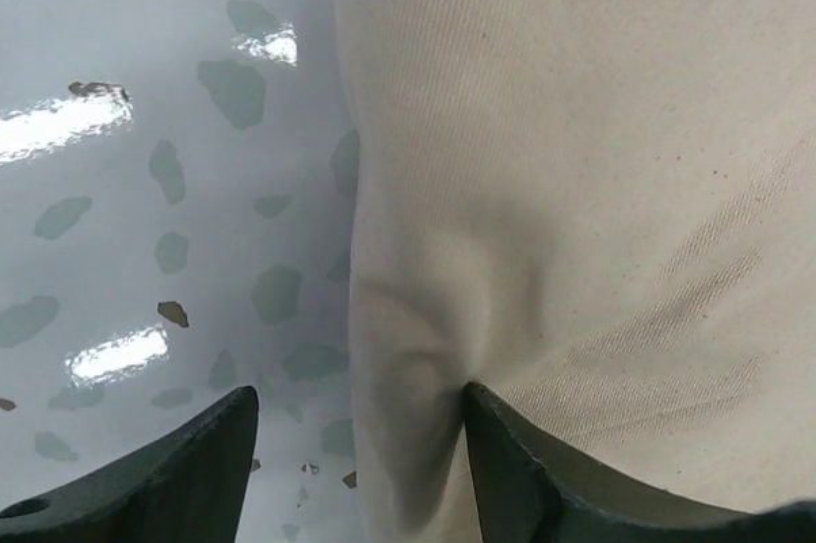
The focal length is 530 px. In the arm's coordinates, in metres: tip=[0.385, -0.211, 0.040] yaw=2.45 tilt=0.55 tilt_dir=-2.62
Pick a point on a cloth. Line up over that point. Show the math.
Cloth: at (586, 237)
Going straight down, the gripper lands at: (361, 390)
Gap right in the picture ≈ 0.070 m
Gap up in the picture ≈ 0.040 m
Picture right, in the arm's axes = (cos(yaw), sin(yaw)) = (cos(2.45), sin(2.45)) = (-0.770, 0.638)
Picture up, in the arm's axes = (-sin(yaw), cos(yaw)) = (-0.638, -0.770)
Move = gap right × picture right + gap up × picture up = 0.070 × (-0.770, 0.638) + 0.040 × (-0.638, -0.770) = (-0.079, 0.014) m
Target = tip + move = (0.385, -0.211) + (-0.079, 0.014) = (0.306, -0.197) m
Distance to move = √((-0.079)² + 0.014²) = 0.080 m
Lined up already (within 0.02 m)? 0.080 ≥ 0.02, so no
